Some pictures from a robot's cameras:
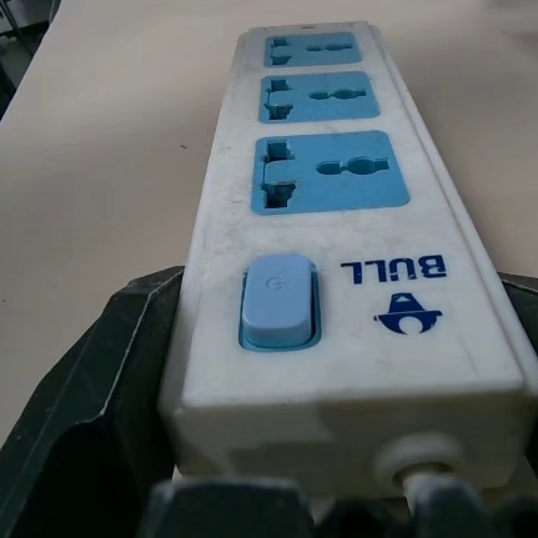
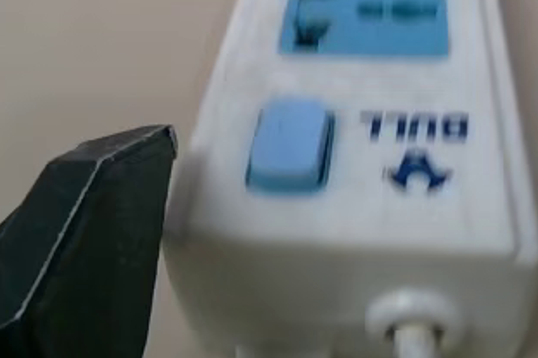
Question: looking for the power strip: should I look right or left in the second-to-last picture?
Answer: right

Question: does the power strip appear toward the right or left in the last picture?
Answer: right

